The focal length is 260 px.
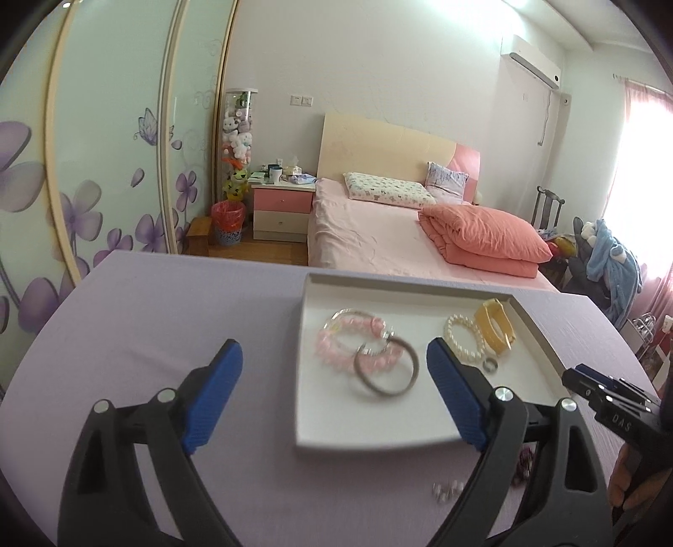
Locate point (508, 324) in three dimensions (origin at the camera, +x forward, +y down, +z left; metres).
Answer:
(0.299, 0.070, -0.242)

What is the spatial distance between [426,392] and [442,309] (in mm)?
143

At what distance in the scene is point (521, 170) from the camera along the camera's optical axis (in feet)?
6.98

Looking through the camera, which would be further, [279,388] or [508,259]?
[508,259]

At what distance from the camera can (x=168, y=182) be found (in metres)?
1.16

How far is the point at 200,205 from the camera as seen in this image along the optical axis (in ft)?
5.73

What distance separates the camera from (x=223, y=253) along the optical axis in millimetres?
1723

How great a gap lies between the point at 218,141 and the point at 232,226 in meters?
0.76

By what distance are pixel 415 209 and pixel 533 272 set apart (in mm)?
941

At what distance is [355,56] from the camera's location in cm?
151.5

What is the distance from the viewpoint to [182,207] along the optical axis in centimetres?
143.2

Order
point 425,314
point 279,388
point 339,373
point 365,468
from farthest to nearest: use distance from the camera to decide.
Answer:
1. point 425,314
2. point 339,373
3. point 279,388
4. point 365,468

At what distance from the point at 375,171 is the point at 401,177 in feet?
0.78

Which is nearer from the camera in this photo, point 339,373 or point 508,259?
point 339,373

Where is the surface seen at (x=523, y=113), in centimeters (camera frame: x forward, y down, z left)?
(176.7, -169.9, -198.4)

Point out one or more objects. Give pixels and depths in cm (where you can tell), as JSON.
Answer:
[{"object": "silver bangle", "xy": [387, 368]}, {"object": "tray", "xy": [539, 339], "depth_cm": 27.4}]

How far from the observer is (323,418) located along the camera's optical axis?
19.2 cm

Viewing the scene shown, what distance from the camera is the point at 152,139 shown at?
93.5 cm
